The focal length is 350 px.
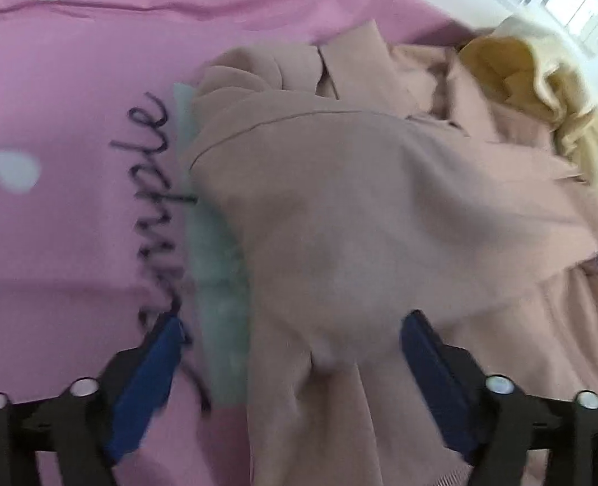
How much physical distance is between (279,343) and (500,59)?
38.1 cm

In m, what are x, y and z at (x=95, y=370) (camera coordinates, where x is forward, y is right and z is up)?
(0.118, -0.083, -0.053)

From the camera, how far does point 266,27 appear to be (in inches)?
12.47

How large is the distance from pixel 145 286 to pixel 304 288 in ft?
0.237

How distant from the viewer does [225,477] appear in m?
0.117

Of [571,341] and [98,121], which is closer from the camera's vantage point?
[98,121]

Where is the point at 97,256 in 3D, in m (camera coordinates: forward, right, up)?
(0.139, -0.091, -0.007)

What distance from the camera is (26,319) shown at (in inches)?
4.42

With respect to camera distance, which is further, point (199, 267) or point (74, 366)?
point (199, 267)

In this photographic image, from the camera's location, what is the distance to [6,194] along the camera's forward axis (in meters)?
0.129

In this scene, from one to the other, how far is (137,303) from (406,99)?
228mm

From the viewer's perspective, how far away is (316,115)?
146 mm

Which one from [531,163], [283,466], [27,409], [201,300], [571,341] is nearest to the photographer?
[27,409]

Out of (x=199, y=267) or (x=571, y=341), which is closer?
(x=199, y=267)

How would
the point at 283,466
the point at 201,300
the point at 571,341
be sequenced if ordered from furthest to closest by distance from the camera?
the point at 571,341
the point at 201,300
the point at 283,466

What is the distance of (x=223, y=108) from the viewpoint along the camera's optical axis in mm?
155

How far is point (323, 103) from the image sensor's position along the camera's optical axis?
152 millimetres

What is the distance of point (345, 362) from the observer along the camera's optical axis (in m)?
0.122

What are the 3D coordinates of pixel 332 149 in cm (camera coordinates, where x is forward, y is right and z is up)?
(14.1, 1.4, 3.9)

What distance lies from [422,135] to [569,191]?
233mm

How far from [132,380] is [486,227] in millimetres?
173

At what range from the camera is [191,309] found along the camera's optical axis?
0.482 feet

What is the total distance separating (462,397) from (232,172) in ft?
0.388
